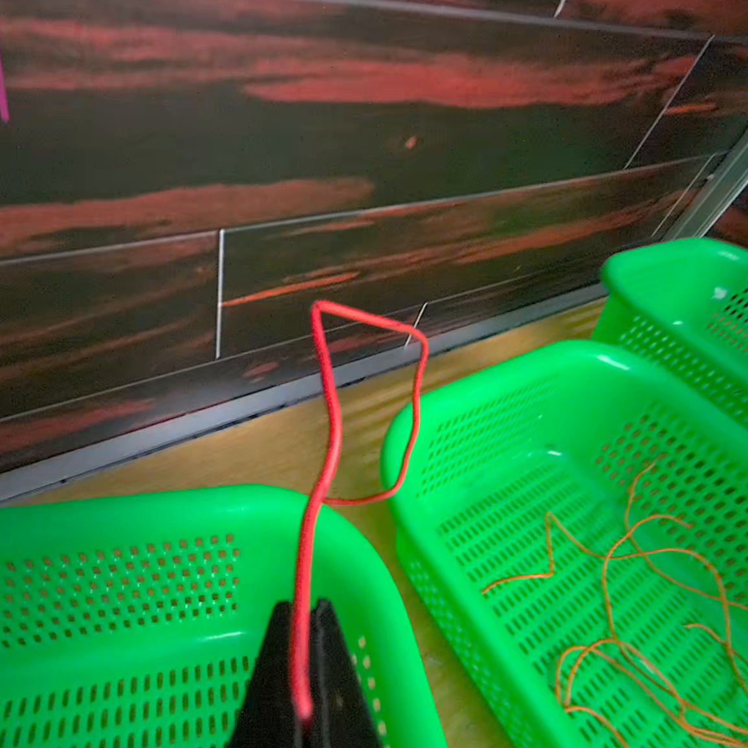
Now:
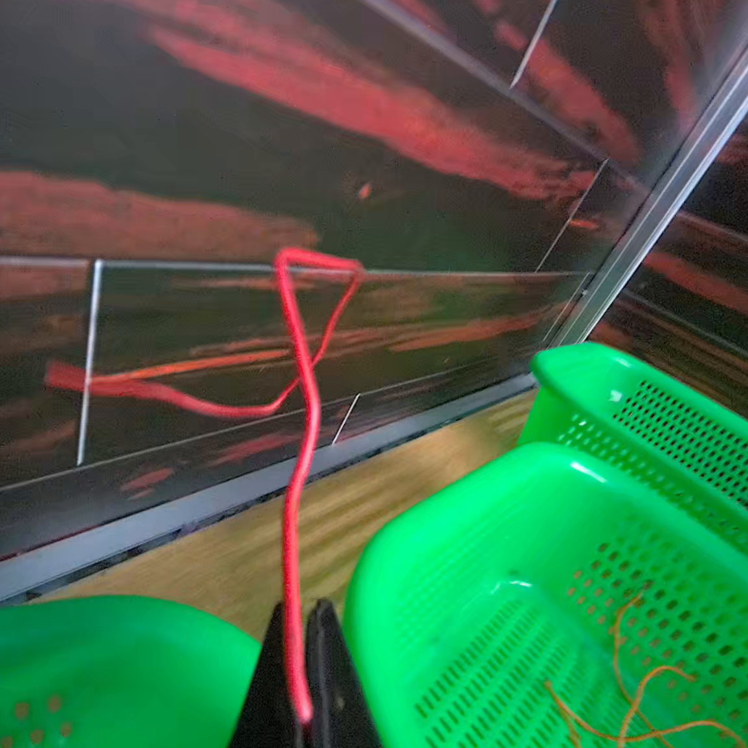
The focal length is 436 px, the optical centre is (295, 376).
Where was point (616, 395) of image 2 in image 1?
[721, 292]
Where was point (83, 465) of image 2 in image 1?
[220, 358]
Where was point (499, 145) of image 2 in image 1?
[550, 68]
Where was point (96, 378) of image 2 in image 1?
[224, 302]
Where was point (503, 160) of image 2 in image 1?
[557, 79]
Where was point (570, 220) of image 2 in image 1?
[666, 110]
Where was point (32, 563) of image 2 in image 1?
[194, 420]
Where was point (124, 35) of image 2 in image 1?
[228, 96]
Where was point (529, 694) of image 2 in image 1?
[540, 525]
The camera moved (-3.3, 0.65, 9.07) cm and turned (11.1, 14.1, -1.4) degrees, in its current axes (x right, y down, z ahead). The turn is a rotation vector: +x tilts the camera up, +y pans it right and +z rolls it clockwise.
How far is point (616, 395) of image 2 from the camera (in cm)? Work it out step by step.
In image 1: (721, 292)
Lens distortion: small
Without the rotation = (721, 292) rotated by (-11.1, -14.1, 1.4) degrees = (546, 392)
Parallax in x = 546 - 616 = -70 px
Pixels from centre = 546 - 295 = 251 px
Depth = (focal length * move right - pixels from centre * move ahead) / parallax = (436 * (-3.3) - 251 * 9.07) / (-70) = (-1438.8 - 2276.57) / (-70) = -3715.37 / (-70) = 53.1 cm
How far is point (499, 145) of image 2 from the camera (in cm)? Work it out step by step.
In image 1: (550, 68)
Lens distortion: small, but non-square pixels can throw off triangulation
Depth: about 27.8 cm
